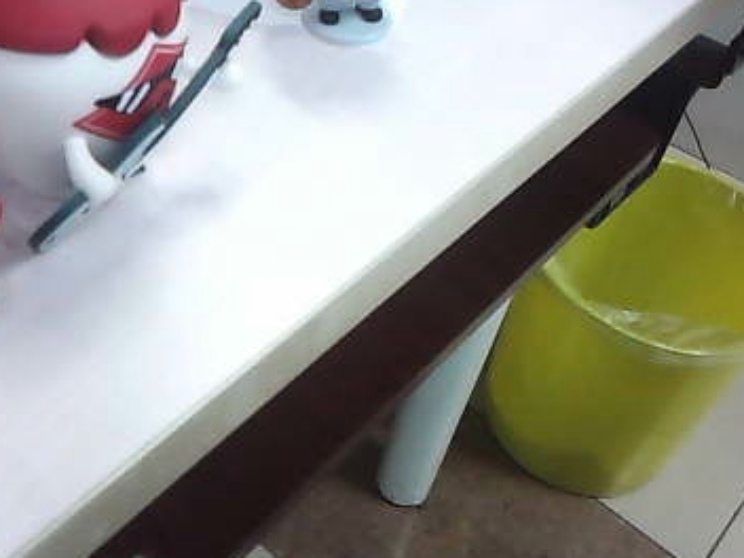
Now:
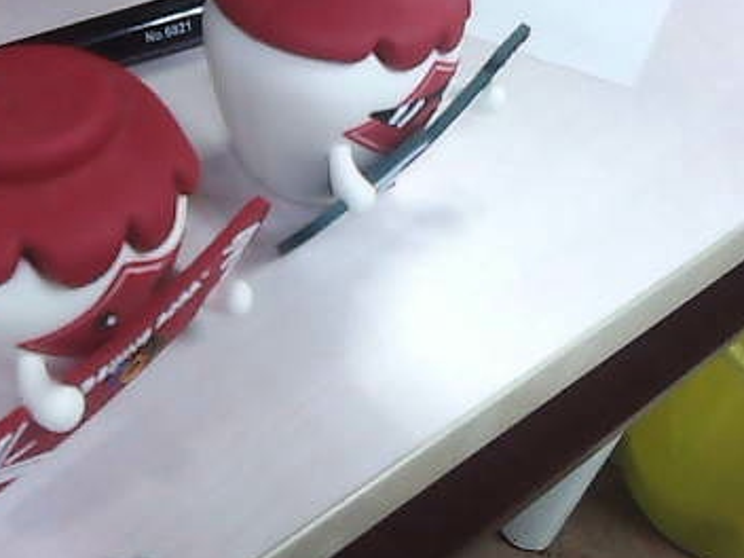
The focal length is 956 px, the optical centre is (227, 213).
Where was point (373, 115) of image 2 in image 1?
[98, 103]
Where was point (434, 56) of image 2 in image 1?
[151, 38]
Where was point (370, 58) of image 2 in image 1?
[84, 46]
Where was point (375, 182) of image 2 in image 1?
[114, 169]
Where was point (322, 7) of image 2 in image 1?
out of view
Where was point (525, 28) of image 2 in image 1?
[256, 4]
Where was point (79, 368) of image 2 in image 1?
out of view
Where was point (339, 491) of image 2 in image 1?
[91, 480]
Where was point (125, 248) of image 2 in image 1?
out of view
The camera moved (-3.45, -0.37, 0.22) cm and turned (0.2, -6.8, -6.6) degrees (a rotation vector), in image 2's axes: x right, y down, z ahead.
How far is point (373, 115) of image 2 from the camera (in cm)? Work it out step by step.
In image 1: (98, 103)
Lens distortion: small
Corrected for the turn = (98, 103) rotated by (-0.2, 6.8, 6.6) degrees = (225, 100)
Shift in x = 225 - 373 = -148 px
Pixels from centre = 225 - 227 = -2 px
Depth = (focal length * move right - pixels from centre * move ahead) / shift = (956 * (-3.45) - (-2) * 0.22) / (-148) = (-3298.2 - (-0.44)) / (-148) = -3297.76 / (-148) = 22.3 cm
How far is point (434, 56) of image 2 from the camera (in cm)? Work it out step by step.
In image 1: (151, 38)
Lens distortion: small
Corrected for the turn = (151, 38) rotated by (-0.2, 6.8, 6.6) degrees = (285, 41)
Shift in x = 285 - 434 = -149 px
Pixels from centre = 285 - 227 = 58 px
Depth = (focal length * move right - pixels from centre * move ahead) / shift = (956 * (-3.45) - 58 * 0.22) / (-149) = (-3298.2 - 12.76) / (-149) = -3310.96 / (-149) = 22.2 cm
